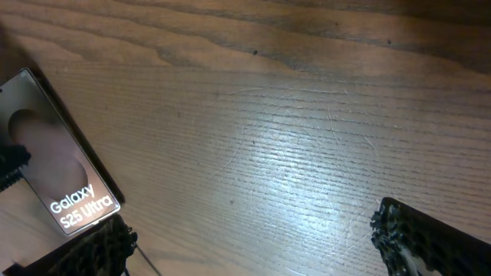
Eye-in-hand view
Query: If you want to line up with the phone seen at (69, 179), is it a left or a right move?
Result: left
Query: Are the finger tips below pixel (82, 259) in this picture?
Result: no
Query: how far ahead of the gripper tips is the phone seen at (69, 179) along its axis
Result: 5.6in
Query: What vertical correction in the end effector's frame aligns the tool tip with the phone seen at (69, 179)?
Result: 3.0in down
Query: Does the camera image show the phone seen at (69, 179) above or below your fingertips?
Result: above
